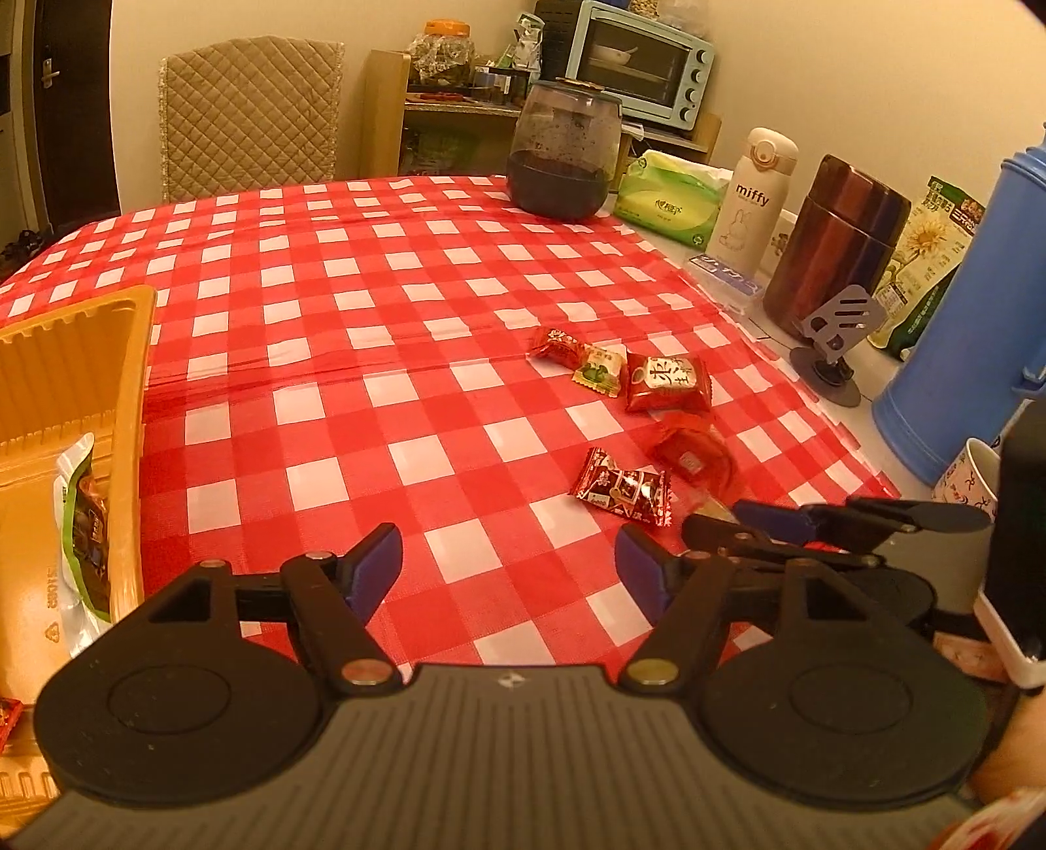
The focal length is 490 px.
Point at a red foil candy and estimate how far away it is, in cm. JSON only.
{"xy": [633, 494], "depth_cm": 24.7}
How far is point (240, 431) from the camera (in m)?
0.240
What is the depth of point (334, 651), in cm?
6.4
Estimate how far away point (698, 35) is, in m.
1.036
